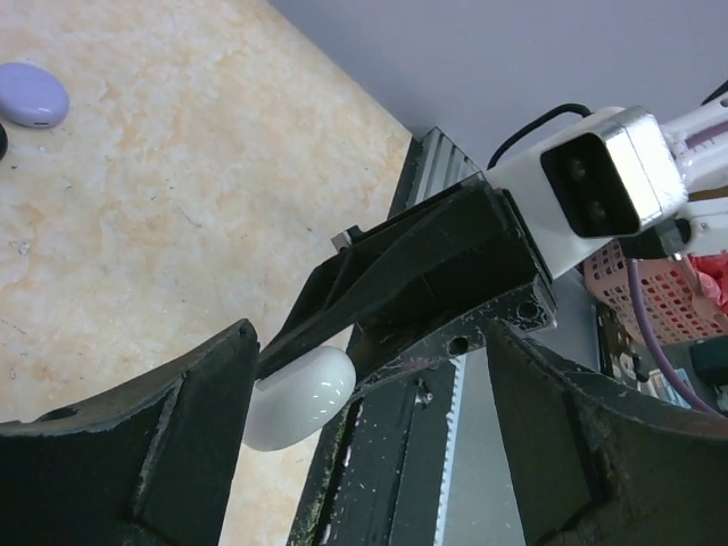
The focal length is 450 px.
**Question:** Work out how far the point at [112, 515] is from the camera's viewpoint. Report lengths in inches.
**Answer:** About 2.7 inches.

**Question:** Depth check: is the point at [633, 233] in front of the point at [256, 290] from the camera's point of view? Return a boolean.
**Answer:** True

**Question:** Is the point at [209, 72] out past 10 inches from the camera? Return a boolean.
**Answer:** True

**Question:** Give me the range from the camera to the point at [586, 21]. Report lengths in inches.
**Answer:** About 22.0 inches.

